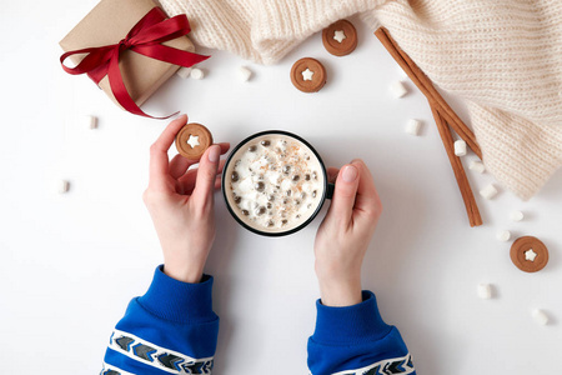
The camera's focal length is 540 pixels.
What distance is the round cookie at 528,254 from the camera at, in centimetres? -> 53.6 cm
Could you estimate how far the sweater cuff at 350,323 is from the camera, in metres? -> 0.496 m
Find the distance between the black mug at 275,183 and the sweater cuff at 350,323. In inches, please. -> 5.8 in
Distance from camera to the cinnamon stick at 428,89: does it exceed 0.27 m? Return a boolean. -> True
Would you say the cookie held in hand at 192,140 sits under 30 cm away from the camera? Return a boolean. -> False
